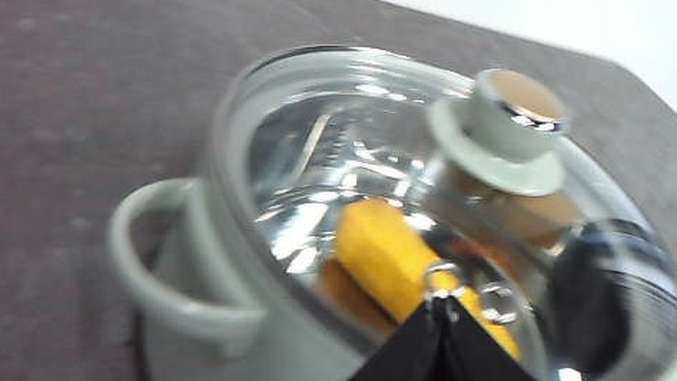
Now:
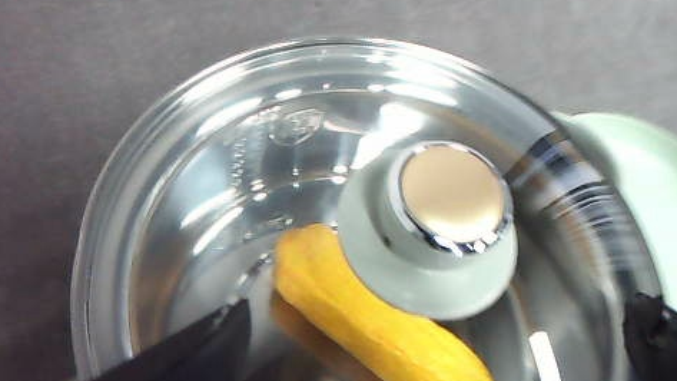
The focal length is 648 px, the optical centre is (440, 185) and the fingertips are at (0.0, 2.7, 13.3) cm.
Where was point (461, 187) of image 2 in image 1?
[534, 97]
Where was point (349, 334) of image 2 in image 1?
[394, 280]
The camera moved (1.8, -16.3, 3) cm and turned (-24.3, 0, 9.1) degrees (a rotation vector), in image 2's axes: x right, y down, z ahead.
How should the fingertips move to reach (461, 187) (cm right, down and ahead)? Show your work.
Same point in image 1: (534, 97)
Lens distortion: small
Corrected for the turn = (534, 97) rotated by (24.3, 0, -9.1) degrees = (508, -237)
Parallax in y = -237 - 187 = -424 px
Pixels from centre = -237 - 185 = -422 px
Depth = (focal length * move down - pixels from centre * move ahead) / parallax = (648 * (-16.3) - (-422) * 3) / (-424) = (-10562.4 - (-1266)) / (-424) = -9296.4 / (-424) = 21.9 cm
Right of the camera = (x - centre x) * depth / focal length = (461 - 440) * 21.9 / 648 = 0.7 cm
Down from the camera = (y - centre y) * depth / focal length = (187 - 185) * 21.9 / 648 = 0.1 cm
Offset = (right, down, depth) - fingertips = (0.7, 0.1, 21.9) - (0.0, 2.7, 13.3) = (0.7, -2.6, 8.6) cm
Would the fingertips close on that exact spot? no
